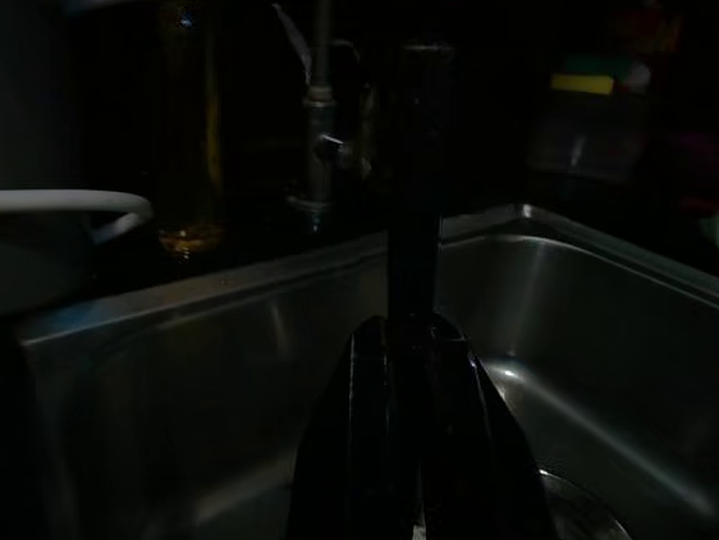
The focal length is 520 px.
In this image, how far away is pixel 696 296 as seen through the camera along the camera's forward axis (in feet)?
1.55

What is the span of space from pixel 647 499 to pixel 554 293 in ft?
0.69

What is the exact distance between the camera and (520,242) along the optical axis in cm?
54.8

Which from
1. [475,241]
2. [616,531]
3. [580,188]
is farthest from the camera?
[580,188]

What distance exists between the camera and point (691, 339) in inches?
18.63

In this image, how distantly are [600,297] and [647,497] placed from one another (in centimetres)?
19.1

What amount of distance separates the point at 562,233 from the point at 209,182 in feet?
1.25

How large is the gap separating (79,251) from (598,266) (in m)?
0.47

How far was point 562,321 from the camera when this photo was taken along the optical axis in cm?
55.6

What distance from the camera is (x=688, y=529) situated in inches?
17.72

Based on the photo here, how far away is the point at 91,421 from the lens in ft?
1.02

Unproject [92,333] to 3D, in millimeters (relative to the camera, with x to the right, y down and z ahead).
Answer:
(-171, 41, 334)

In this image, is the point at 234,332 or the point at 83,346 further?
the point at 234,332

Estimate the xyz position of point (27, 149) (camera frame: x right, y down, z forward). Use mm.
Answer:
(-178, -65, 279)

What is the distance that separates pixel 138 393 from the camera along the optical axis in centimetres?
34.7

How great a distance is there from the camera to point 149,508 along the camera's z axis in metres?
0.39

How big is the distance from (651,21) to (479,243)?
1.267 ft

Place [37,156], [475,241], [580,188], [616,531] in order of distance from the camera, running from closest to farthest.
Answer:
[37,156]
[616,531]
[475,241]
[580,188]

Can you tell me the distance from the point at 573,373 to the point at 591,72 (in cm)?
36.3

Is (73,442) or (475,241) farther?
(475,241)

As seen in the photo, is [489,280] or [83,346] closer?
[83,346]

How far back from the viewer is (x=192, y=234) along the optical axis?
403 mm

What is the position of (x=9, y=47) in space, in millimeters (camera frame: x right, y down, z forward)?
(-173, -110, 258)
